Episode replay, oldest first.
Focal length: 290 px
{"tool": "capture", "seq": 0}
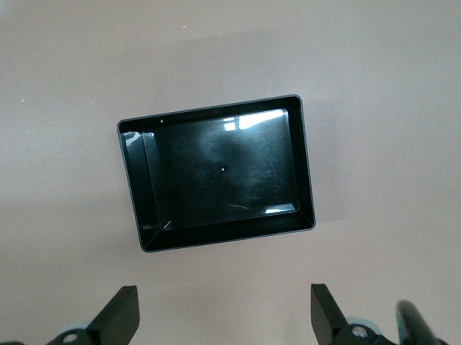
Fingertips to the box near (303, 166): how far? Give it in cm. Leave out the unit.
42.4
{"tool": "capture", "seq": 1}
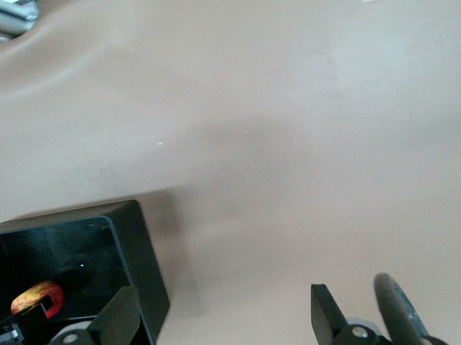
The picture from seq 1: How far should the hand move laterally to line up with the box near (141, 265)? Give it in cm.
14.9 to the left
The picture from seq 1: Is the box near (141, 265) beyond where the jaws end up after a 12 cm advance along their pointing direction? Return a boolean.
true
